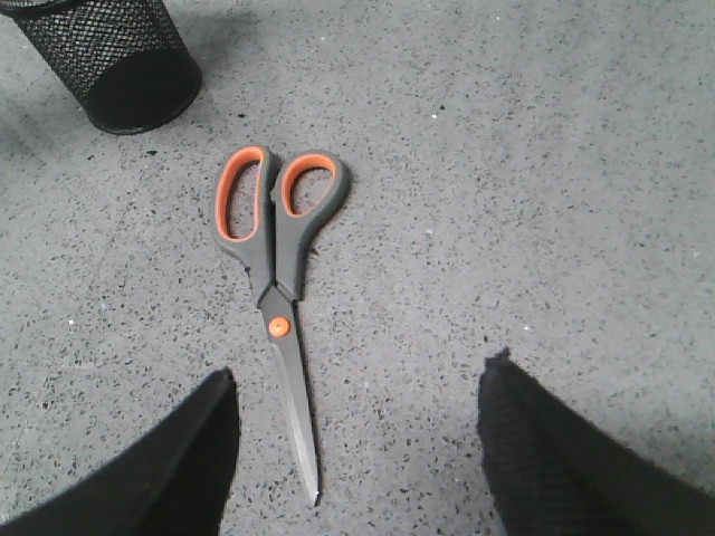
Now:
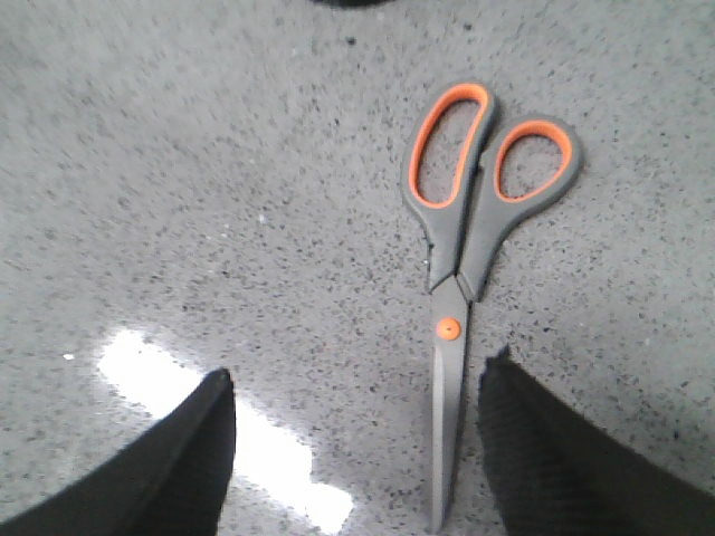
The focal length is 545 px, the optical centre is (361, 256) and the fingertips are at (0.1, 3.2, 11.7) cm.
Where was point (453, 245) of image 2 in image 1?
[266, 263]
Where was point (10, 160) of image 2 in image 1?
out of view
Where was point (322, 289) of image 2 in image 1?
[168, 342]
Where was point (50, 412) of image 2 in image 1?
out of view
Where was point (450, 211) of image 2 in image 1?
[256, 238]
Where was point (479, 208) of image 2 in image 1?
[278, 228]
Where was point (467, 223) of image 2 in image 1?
[275, 245]
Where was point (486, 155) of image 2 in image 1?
[274, 191]
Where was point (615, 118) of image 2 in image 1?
[365, 140]
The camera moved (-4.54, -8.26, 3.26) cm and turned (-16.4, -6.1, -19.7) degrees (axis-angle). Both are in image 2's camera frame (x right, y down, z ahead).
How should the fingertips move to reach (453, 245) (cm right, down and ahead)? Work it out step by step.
In image 1: (266, 263)
Lens distortion: small
Without the rotation = (266, 263) rotated by (16.4, 6.1, 19.7) degrees = (352, 83)
Disparity in y = 83 − 245 = -162 px
Pixels from centre = 83 − 256 = -173 px
Depth = (focal length × move down − pixels from centre × move ahead) ÷ disparity = (545 × (-8.26) − (-173) × 3.26) ÷ (-162) = (-4501.7 − (-563.98)) ÷ (-162) = -3937.72 ÷ (-162) = 24.3 cm
Right of the camera = (x − centre x) × depth ÷ focal length = (453 − 361) × 24.3 ÷ 545 = 4.1 cm
Down from the camera = (y − centre y) × depth ÷ focal length = (245 − 256) × 24.3 ÷ 545 = -0.5 cm
Offset = (right, down, depth) − fingertips = (4.1, -0.5, 24.3) − (0.1, 3.2, 11.7) = (4.0, -3.7, 12.6) cm
Is that point where the fingertips would close? no
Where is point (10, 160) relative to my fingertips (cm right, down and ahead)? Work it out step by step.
In image 1: out of view, so can't triangulate
Depth ≈ 29.1 cm
Right of the camera ≈ -18.5 cm
Down from the camera ≈ -5.1 cm
Offset = (right, down, depth) − fingertips = (-18.5, -5.1, 29.1) − (0.1, 3.2, 11.7) = (-18.6, -8.3, 17.4) cm
Is that point where the fingertips would close? no
